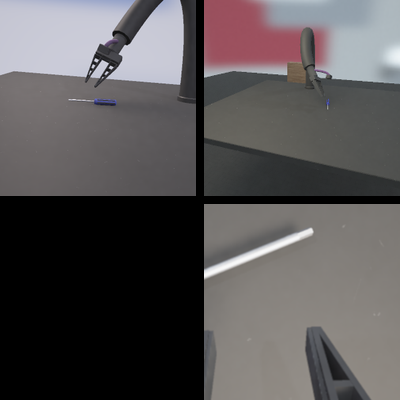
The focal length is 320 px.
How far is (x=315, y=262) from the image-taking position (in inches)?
7.73

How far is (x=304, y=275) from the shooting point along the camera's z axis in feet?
0.63

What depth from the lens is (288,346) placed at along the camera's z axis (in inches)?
7.31

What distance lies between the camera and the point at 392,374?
0.22 metres

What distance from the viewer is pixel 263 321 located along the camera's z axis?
179mm
